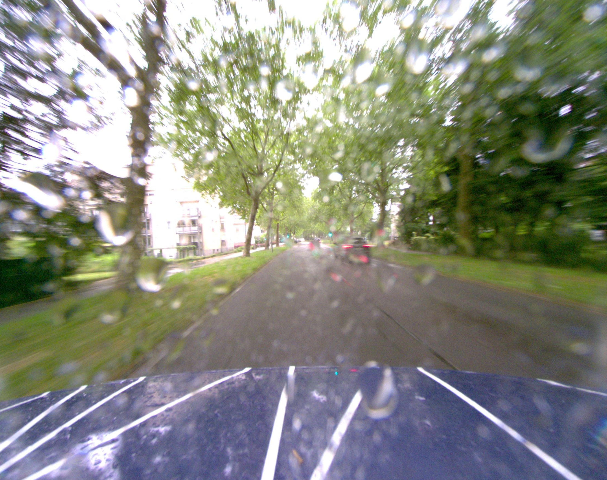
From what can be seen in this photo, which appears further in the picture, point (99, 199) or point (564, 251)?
point (564, 251)

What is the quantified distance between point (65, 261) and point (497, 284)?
673 inches

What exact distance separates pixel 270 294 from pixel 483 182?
41.1ft

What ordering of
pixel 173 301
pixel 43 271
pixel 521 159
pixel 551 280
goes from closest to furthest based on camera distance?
pixel 173 301
pixel 551 280
pixel 43 271
pixel 521 159

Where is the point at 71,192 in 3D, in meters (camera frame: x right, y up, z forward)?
(-11.07, 2.23, 11.38)

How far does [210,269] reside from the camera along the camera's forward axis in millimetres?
15407

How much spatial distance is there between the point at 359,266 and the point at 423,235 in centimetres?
2158

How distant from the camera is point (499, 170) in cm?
1757

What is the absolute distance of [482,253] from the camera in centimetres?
2034

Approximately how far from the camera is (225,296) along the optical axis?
23.4ft

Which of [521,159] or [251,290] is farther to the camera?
[521,159]

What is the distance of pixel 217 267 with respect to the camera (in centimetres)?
1561

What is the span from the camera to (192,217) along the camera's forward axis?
132ft

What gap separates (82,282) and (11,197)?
515 centimetres

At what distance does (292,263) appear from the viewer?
16664 mm

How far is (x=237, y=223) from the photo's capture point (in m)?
75.1

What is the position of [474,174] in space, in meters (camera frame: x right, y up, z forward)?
(10.24, 3.89, 15.49)

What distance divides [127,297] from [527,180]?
17550 millimetres

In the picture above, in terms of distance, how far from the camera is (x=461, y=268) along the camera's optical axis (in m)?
10.1

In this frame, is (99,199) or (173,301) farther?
(99,199)

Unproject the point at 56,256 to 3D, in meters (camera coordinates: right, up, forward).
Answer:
(-11.37, -0.77, 10.94)

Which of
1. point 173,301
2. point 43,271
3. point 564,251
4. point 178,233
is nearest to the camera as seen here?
point 173,301

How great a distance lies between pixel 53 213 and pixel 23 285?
4121mm
